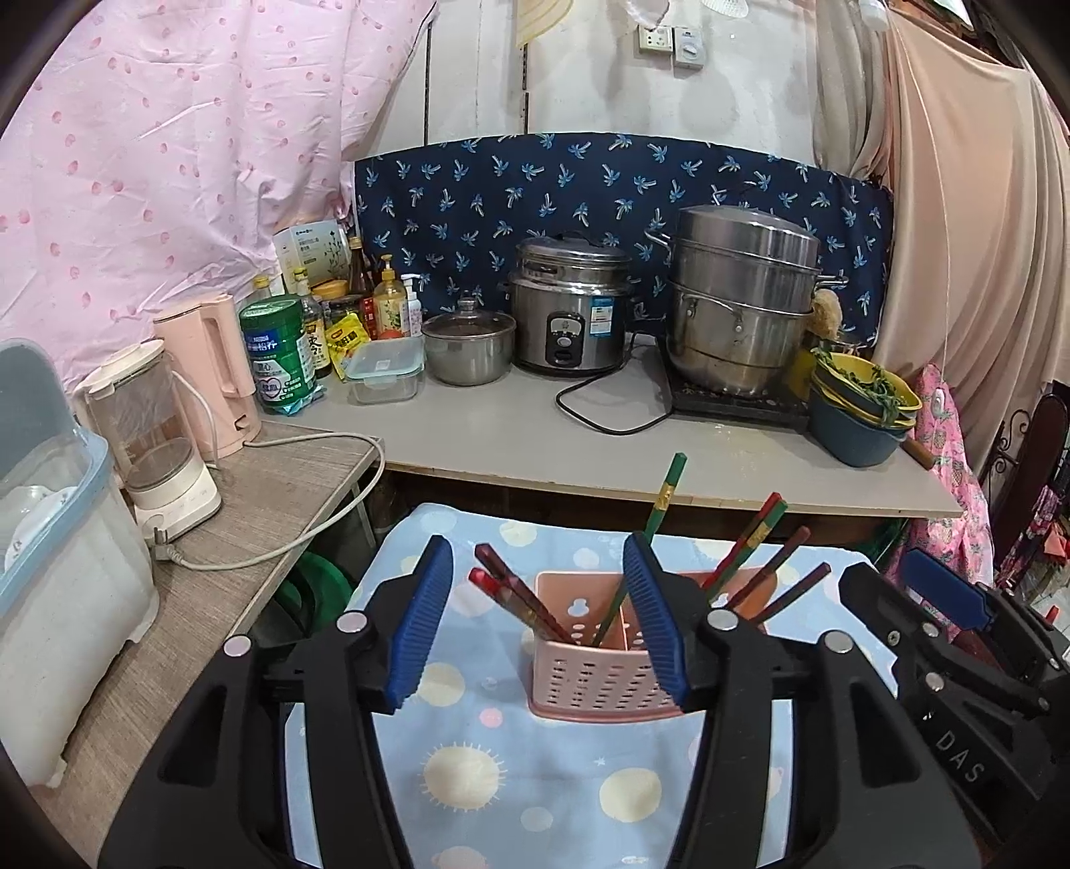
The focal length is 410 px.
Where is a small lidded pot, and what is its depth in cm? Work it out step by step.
Position in the image: (469, 341)
Edge pixels: (423, 335), (513, 347)
Span in pixels = √((513 − 423)² + (347 − 335)²) = 91 px
Physical span ≈ 17.6 cm
Depth = focal length × physical span / span in pixels = 410 × 17.6 / 91 = 79.3 cm
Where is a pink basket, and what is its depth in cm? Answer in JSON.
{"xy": [606, 659], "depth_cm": 22.9}
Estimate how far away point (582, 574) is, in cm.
27.7
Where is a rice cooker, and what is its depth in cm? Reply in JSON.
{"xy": [572, 305], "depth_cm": 73.1}
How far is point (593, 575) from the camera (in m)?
0.278
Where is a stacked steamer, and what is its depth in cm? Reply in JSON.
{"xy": [743, 301], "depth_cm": 58.2}
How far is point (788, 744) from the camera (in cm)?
24.7
